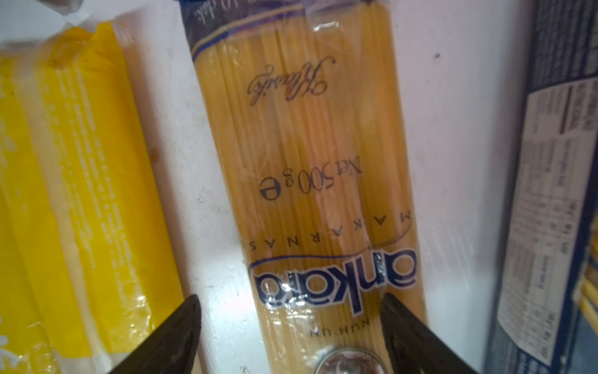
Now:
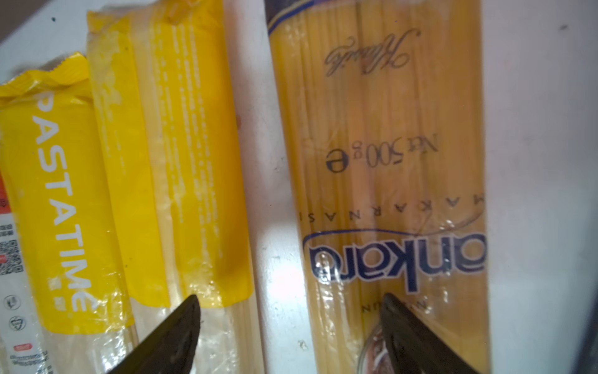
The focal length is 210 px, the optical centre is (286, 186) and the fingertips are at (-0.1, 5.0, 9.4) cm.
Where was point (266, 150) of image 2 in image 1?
[187, 181]
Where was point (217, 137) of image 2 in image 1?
[121, 178]
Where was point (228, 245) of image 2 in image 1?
[146, 285]
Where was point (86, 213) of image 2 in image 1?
out of view
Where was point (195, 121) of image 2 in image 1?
[93, 164]
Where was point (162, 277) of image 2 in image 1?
[79, 326]
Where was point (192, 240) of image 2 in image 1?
[106, 285]
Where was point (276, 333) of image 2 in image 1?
[218, 361]
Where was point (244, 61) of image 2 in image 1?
[154, 94]
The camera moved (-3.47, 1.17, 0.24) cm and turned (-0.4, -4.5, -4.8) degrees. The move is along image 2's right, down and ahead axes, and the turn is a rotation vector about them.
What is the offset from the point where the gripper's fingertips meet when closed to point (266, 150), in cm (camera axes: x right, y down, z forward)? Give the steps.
In image 1: (187, 181)
Lens distortion: small
Corrected for the turn = (187, 181) rotated by (0.4, 4.5, 4.8) degrees = (207, 172)
Shift in x = 207 − 266 = -59 px
Pixels from centre = 207 − 286 = -79 px
Depth = (focal length × move right − pixels from centre × move ahead) / shift = (210 × (-3.47) − (-79) × 0.24) / (-59) = (-728.7 − (-18.96)) / (-59) = -709.74 / (-59) = 12.0 cm
Right of the camera ≈ -1.2 cm
Down from the camera ≈ -1.9 cm
Offset = (right, down, depth) − fingertips = (-1.2, -1.9, 12.0) − (-0.1, 5.0, 9.4) = (-1.1, -6.9, 2.6) cm
Would closing now pinch that exact spot? no
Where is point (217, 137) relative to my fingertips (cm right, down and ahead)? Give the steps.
In image 1: (121, 178)
Lens distortion: small
Corrected for the turn = (121, 178) rotated by (0.4, 4.5, 4.8) degrees = (147, 165)
Shift in x = 147 − 217 = -70 px
Pixels from centre = 147 − 286 = -139 px
Depth = (focal length × move right − pixels from centre × move ahead) / shift = (210 × (-3.47) − (-139) × 0.24) / (-70) = (-728.7 − (-33.36)) / (-70) = -695.34 / (-70) = 9.9 cm
Right of the camera = (x − centre x) × depth / focal length = (217 − 286) × 9.9 / 210 = -3.3 cm
Down from the camera = (y − centre y) × depth / focal length = (137 − 186) × 9.9 / 210 = -2.3 cm
Offset = (right, down, depth) − fingertips = (-3.3, -2.3, 9.9) − (-0.1, 5.0, 9.4) = (-3.2, -7.3, 0.5) cm
Would closing now pinch that exact spot? no
